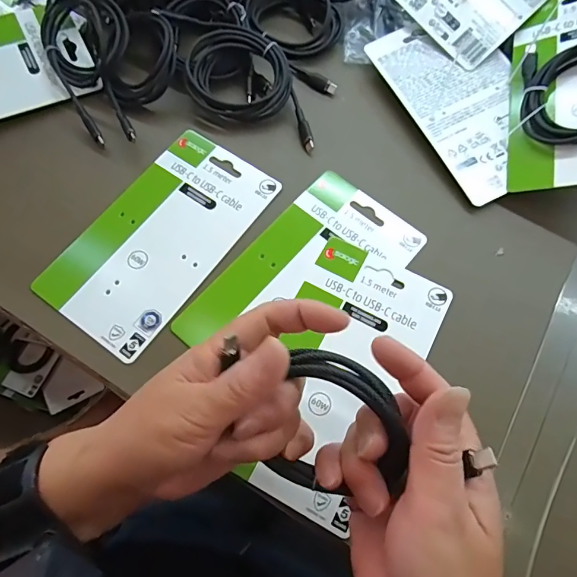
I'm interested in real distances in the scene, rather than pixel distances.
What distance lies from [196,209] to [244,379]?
0.190 metres

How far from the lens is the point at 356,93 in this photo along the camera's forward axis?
0.381 m

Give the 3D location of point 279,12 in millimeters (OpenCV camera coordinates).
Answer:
(-8, -267, 422)

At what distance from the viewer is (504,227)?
0.341 metres

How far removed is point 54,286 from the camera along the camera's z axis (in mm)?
316

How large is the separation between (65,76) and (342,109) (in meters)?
0.237

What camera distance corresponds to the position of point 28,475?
8.44 inches

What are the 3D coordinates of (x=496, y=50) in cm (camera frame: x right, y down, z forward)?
(17.9, -20.5, 37.4)

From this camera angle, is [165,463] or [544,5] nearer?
[165,463]

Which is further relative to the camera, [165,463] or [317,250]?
[317,250]

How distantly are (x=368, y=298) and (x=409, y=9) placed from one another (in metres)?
0.262

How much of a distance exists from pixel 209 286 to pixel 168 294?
0.030 meters

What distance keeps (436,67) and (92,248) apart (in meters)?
0.322

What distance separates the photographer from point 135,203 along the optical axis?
34.4cm

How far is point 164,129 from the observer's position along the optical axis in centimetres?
38.8

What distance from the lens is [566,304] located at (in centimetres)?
31.4

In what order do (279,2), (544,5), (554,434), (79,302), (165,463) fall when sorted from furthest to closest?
(279,2)
(544,5)
(79,302)
(554,434)
(165,463)

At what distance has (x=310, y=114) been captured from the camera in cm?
37.1

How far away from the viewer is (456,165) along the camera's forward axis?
1.142 ft

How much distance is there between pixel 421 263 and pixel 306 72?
203 mm

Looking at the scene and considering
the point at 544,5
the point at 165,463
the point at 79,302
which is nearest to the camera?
the point at 165,463

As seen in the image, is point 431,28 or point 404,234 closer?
point 404,234

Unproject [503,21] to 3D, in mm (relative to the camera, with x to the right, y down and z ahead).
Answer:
(180, -224, 366)
